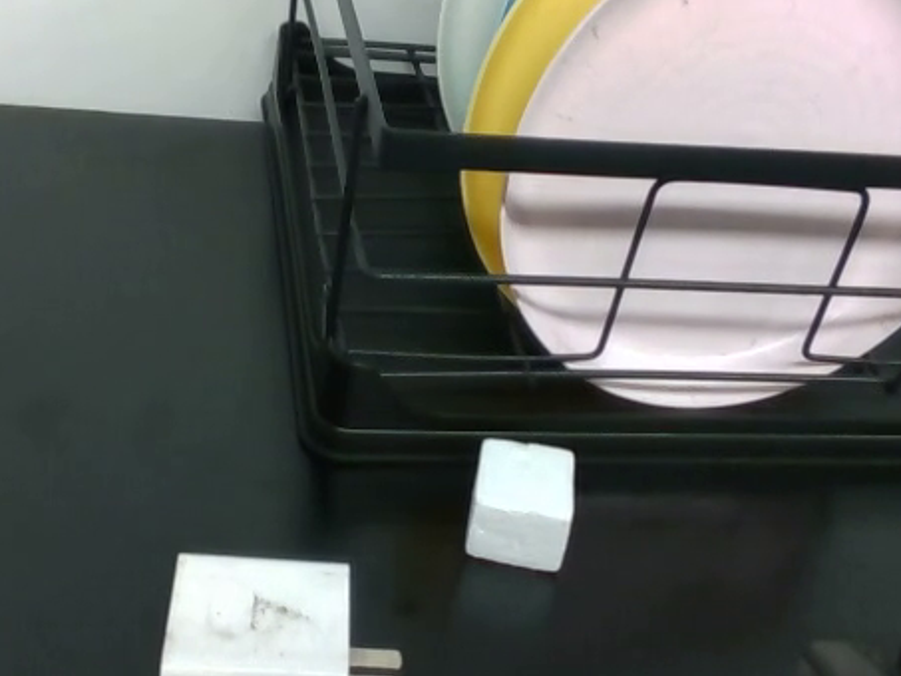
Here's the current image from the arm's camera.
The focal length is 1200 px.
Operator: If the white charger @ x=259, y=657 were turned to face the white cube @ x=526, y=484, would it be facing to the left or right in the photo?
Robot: right
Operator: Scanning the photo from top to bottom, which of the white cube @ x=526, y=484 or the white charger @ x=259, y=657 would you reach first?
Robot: the white cube
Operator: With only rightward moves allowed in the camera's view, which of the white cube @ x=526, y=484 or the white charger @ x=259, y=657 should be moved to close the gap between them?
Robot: the white charger
